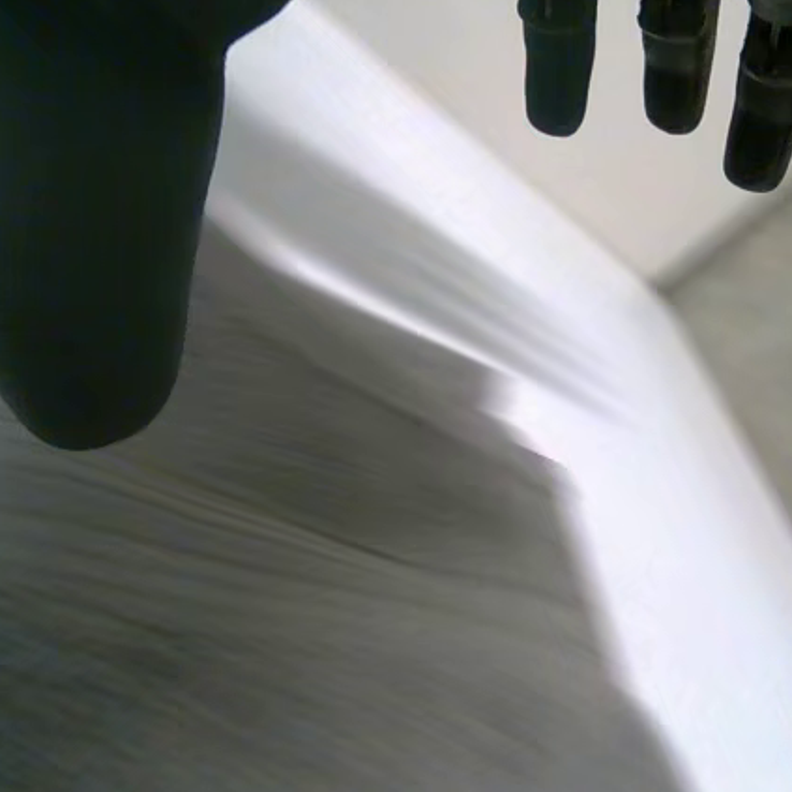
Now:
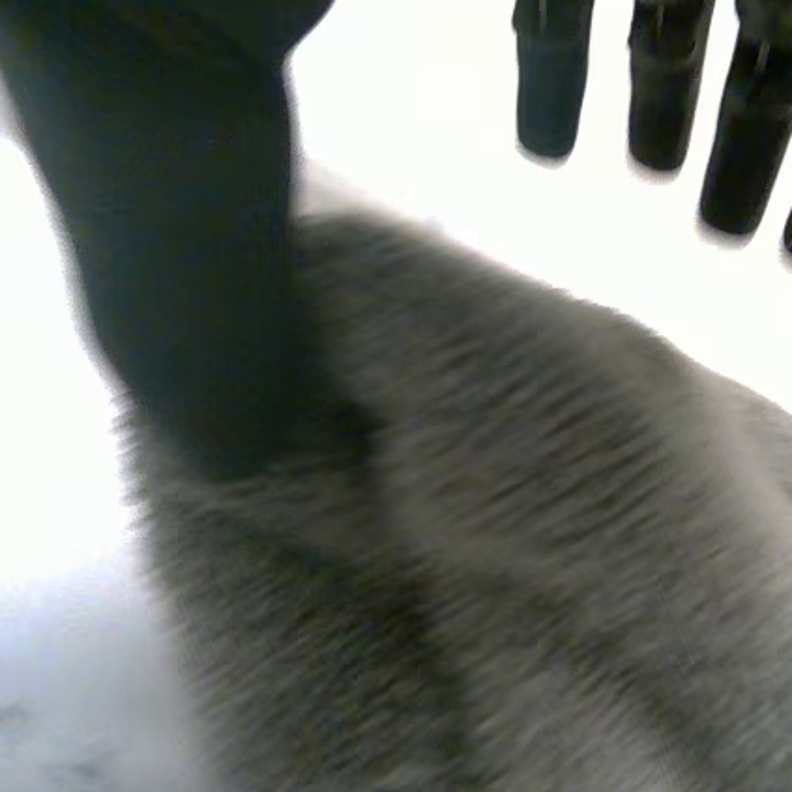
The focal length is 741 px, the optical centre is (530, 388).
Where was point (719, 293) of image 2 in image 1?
[546, 222]
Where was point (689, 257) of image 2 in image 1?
[523, 182]
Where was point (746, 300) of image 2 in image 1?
[572, 234]
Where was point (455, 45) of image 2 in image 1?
out of view
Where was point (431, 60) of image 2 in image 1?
out of view
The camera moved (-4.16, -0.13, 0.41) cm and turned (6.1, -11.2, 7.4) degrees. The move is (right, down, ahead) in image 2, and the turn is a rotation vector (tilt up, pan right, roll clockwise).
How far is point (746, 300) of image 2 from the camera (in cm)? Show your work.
Match in image 1: (572, 234)
Lens distortion: small
Corrected for the turn = (572, 234) rotated by (-6.1, 11.2, -7.4) degrees = (703, 298)
Parallax in x = 703 - 746 = -43 px
Pixels from centre = 703 - 530 = 173 px
Depth = (focal length * move right - pixels from centre * move ahead) / parallax = (741 * (-4.16) - 173 * 0.41) / (-43) = (-3082.56 - 70.93) / (-43) = -3153.49 / (-43) = 73.3 cm
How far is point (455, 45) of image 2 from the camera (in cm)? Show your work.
Match in image 1: out of view, so can't triangulate
Estimated depth: about 56.6 cm
